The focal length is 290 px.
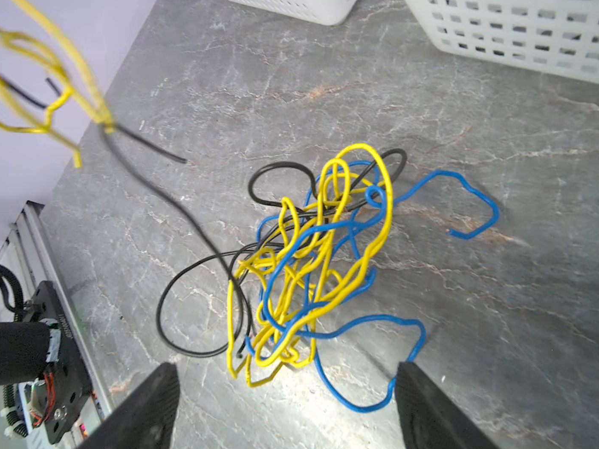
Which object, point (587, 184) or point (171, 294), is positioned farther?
point (171, 294)

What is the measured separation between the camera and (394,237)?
0.194 metres

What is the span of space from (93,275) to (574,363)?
445mm

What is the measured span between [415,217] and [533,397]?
0.332 ft

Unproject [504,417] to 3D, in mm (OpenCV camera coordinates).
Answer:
(101, 89, 150)

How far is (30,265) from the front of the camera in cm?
44.8

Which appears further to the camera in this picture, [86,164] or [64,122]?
[64,122]

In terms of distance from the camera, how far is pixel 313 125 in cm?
24.7

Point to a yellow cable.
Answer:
(5, 44)

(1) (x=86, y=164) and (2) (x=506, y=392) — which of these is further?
(1) (x=86, y=164)

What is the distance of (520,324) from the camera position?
15.5 centimetres

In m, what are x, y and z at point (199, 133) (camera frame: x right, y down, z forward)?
(-0.116, -0.099, 0.322)

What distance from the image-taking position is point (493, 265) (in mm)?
166

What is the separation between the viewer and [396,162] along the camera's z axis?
0.673ft

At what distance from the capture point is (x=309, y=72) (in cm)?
26.4

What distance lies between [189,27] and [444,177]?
39.9 cm

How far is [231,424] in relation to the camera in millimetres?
217

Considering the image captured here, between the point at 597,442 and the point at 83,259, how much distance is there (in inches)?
19.25
